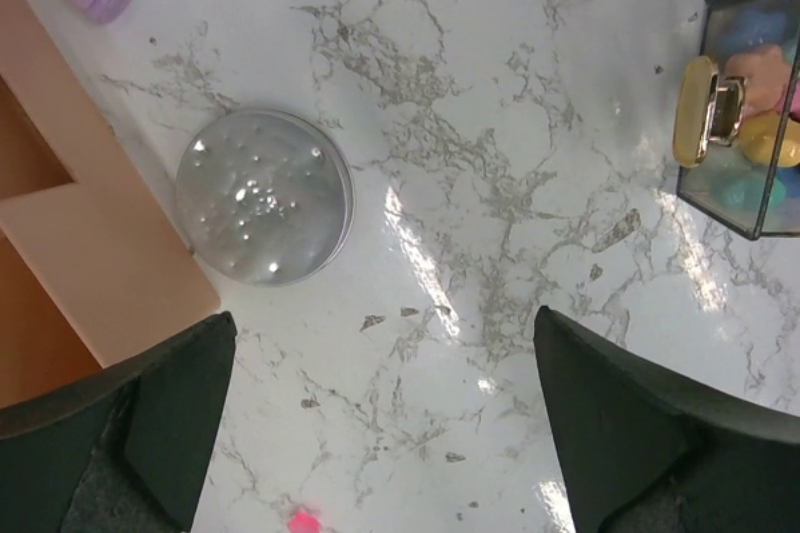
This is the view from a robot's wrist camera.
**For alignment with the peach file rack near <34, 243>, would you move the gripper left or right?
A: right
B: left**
B: left

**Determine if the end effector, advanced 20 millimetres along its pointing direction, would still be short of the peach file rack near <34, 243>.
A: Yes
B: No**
A: Yes

